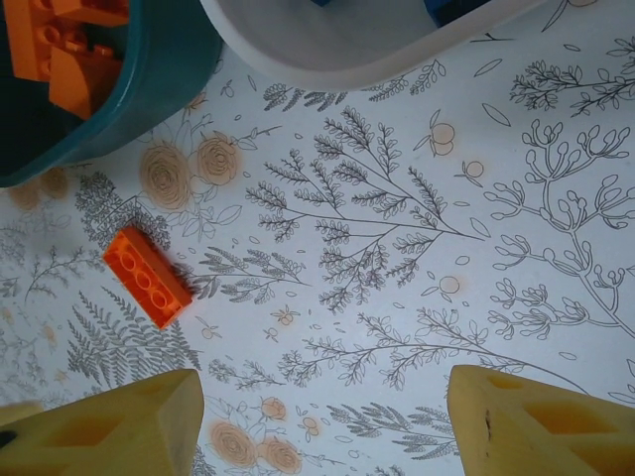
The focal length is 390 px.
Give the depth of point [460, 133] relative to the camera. ~6.4 in
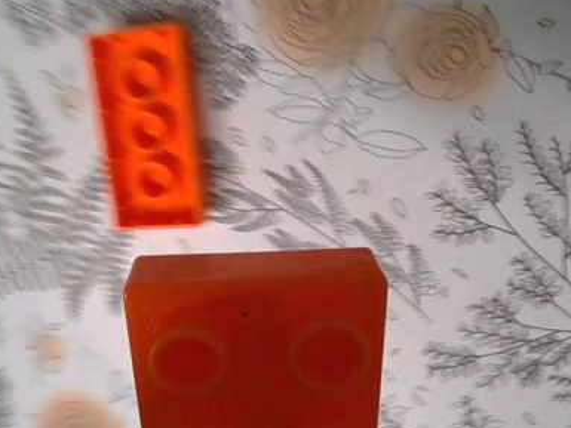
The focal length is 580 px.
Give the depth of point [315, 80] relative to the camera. ~7.5 in
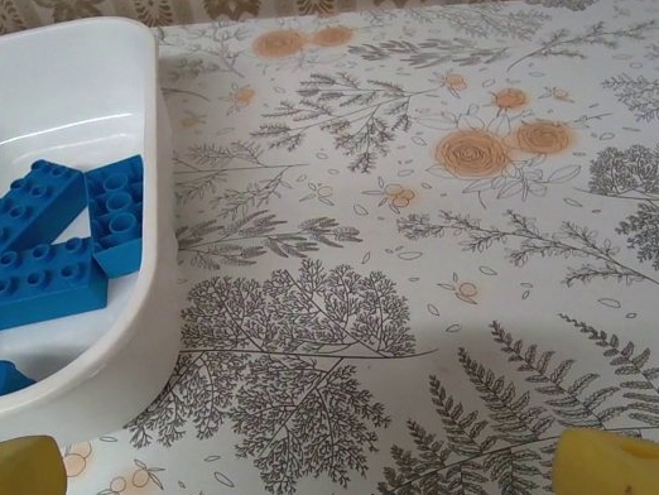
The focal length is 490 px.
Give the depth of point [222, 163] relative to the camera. ~11.6 in
